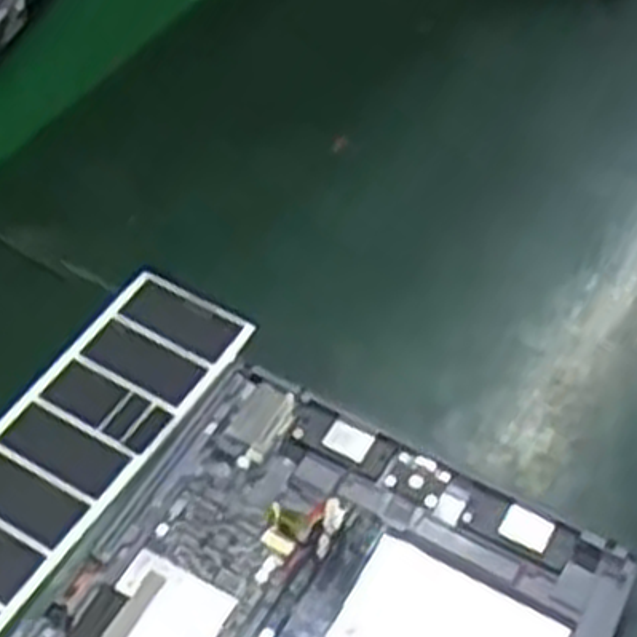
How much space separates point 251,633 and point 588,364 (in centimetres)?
20.4

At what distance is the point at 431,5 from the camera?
714 millimetres

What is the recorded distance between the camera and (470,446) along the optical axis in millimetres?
508

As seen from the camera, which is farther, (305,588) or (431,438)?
(431,438)

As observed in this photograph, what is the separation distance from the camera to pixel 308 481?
45.5 cm

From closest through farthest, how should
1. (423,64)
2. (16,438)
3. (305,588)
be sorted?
(305,588) → (16,438) → (423,64)

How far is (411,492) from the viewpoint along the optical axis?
1.508 feet

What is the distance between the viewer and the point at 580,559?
45.0cm

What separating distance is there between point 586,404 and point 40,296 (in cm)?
23.3

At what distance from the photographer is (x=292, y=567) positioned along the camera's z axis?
0.434 metres

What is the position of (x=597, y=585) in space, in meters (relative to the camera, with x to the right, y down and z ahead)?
(0.097, 0.093, 0.443)

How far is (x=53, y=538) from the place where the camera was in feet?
1.491

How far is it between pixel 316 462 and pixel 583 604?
0.105m

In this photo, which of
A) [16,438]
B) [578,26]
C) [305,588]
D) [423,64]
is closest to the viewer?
[305,588]

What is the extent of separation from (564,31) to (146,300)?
12.22 inches

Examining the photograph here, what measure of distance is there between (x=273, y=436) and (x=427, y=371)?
0.085 metres

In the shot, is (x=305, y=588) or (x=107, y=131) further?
(x=107, y=131)

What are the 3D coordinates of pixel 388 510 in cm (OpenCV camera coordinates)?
(2.5, 6.9, 45.6)

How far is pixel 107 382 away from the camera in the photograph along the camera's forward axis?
505mm

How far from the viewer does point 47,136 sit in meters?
0.678

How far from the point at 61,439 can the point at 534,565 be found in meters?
0.185

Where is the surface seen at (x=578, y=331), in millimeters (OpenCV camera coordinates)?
(113, 6, 555)
